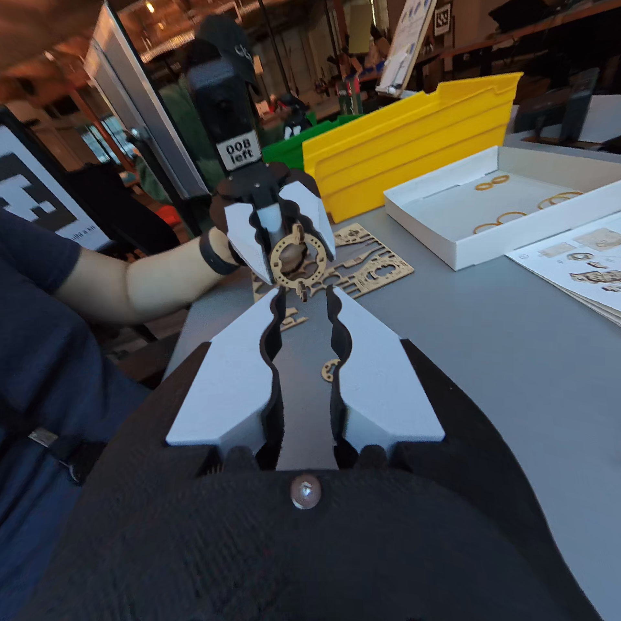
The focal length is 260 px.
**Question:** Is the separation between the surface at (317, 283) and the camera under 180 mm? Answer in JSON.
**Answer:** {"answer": false}

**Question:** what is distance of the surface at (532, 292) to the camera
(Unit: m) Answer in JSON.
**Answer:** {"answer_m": 0.212}

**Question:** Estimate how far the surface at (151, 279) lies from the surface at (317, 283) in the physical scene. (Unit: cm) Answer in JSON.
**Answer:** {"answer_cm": 24.6}

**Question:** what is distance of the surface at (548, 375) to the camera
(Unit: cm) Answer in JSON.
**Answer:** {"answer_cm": 16.3}

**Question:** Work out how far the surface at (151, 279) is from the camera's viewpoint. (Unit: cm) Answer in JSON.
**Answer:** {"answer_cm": 38.0}

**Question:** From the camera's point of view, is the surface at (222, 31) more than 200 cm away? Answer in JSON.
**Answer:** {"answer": false}

